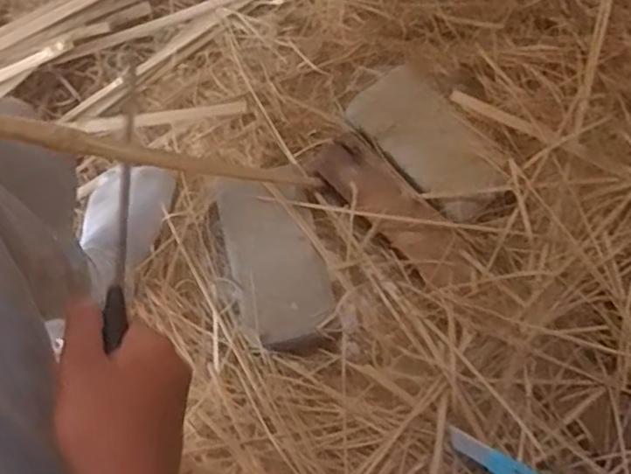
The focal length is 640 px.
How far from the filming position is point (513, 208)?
70.9cm

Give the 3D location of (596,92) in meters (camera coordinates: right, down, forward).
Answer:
(0.332, -0.171, 0.755)

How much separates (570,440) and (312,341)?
0.28 metres

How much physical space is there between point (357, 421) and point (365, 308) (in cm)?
13.4

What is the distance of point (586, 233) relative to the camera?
0.68 meters

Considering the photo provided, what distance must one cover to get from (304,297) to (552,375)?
0.27 m

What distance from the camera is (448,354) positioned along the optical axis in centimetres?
65.6

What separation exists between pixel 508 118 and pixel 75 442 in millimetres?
601

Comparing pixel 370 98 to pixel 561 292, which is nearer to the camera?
pixel 561 292

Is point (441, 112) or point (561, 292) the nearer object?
point (561, 292)

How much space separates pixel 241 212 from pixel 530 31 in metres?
0.43

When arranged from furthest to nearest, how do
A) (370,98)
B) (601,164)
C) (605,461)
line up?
1. (370,98)
2. (601,164)
3. (605,461)

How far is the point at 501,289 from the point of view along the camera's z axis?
676 millimetres

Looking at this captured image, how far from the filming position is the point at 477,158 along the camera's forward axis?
2.449ft

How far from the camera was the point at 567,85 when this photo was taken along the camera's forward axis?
754 mm

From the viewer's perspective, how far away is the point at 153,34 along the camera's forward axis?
2.870 feet

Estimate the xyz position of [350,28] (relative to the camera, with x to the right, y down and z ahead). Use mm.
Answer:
(45, -274, 841)

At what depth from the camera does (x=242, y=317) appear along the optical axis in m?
0.69

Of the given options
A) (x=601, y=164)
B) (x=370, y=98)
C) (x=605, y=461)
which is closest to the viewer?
(x=605, y=461)

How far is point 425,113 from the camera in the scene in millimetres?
781

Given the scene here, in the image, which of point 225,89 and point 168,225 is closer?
point 168,225

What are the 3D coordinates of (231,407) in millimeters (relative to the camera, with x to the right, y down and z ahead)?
(-88, 179, 670)

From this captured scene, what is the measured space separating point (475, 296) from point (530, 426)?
0.14 m
